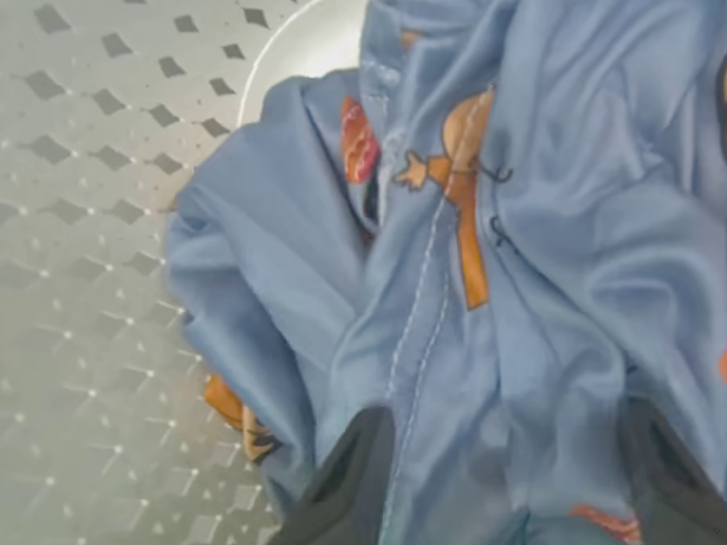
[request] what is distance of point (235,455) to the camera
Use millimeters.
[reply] That's 152 mm.
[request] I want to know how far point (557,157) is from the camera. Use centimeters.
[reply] Depth: 10.5 cm.
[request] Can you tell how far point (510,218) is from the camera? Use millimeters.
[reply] I'd say 107 mm.
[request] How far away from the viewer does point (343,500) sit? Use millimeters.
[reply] About 83 mm.
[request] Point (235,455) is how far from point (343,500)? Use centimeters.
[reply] Roughly 7.6 cm in a straight line.
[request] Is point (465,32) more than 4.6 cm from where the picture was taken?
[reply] yes
